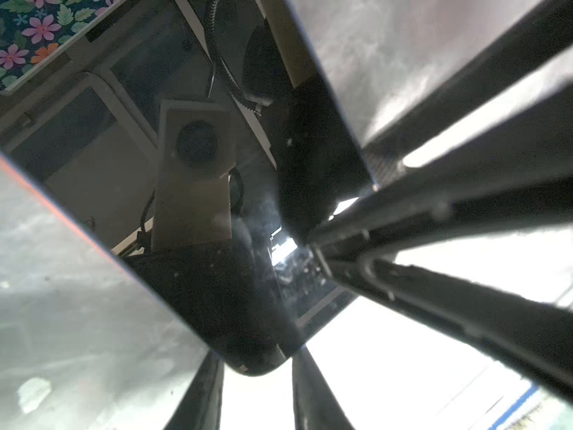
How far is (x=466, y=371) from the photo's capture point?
160mm

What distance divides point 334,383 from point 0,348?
0.127 m

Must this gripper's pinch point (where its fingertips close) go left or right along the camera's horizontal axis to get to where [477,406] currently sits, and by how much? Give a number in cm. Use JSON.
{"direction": "right", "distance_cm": 14.1}

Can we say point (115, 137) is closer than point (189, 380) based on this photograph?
Yes

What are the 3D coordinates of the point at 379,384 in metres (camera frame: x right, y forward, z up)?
(0.048, 0.132, -0.084)

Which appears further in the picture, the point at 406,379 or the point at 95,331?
the point at 406,379

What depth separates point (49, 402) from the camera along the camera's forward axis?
0.068 meters

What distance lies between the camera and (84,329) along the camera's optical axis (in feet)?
0.217

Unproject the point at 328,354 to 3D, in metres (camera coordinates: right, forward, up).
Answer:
(0.018, 0.111, -0.059)

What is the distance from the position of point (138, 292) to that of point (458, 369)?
0.184 meters

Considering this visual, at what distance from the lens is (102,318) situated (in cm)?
6.7

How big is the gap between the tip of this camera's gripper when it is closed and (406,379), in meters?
0.097

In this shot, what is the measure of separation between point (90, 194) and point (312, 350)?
0.326 feet

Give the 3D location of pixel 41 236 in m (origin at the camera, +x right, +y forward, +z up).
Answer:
(-0.065, 0.056, -0.005)

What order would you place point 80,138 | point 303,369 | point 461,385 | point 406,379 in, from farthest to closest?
point 461,385, point 406,379, point 303,369, point 80,138

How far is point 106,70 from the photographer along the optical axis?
0.054 metres

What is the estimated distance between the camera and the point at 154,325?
7.4 cm

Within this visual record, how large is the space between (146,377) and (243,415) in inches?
1.87

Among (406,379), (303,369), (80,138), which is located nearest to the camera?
(80,138)

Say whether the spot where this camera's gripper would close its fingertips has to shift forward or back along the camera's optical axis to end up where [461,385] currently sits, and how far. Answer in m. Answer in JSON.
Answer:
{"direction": "forward", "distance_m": 0.070}

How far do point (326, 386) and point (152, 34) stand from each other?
0.324 ft

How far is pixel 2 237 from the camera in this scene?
52mm

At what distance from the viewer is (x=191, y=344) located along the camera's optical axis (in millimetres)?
82

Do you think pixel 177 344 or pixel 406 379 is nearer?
pixel 177 344

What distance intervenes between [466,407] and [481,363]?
34 millimetres

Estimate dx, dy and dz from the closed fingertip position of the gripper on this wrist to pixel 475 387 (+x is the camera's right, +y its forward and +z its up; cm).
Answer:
(13.4, 7.7, -5.3)

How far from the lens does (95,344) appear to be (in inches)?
2.69
